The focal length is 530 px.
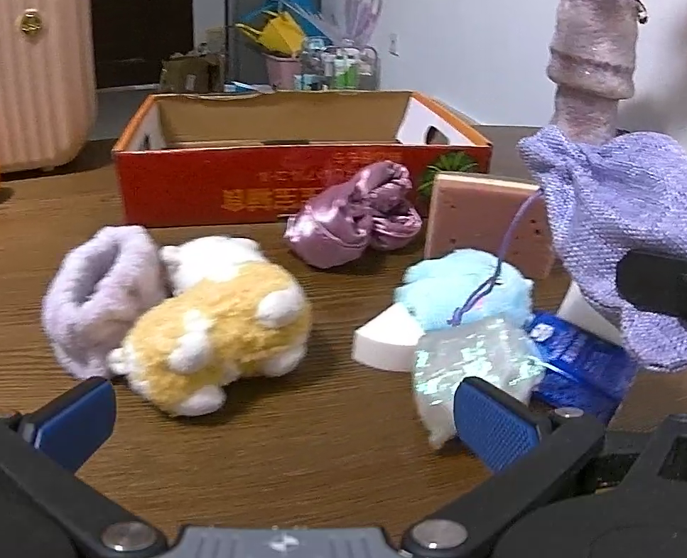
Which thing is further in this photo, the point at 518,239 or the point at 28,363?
the point at 518,239

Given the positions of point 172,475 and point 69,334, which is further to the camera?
point 69,334

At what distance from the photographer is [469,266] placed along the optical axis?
1.123ft

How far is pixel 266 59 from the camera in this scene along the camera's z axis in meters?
2.796

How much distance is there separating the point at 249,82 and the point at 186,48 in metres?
1.824

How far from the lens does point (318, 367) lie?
30.5 centimetres

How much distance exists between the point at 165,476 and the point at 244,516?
0.143ft

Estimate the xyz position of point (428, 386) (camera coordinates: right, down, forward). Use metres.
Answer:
(0.039, 0.048, 0.234)

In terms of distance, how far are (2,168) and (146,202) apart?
0.248 meters

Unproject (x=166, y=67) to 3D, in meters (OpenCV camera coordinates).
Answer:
(-1.424, -1.727, 3.934)

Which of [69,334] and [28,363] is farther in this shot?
[28,363]

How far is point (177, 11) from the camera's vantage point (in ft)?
13.675

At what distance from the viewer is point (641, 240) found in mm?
169

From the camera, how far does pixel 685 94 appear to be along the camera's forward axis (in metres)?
0.711

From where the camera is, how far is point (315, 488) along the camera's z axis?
9.16 inches

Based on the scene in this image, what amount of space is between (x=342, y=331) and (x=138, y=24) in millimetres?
4787

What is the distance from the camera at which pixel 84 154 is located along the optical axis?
0.598 metres
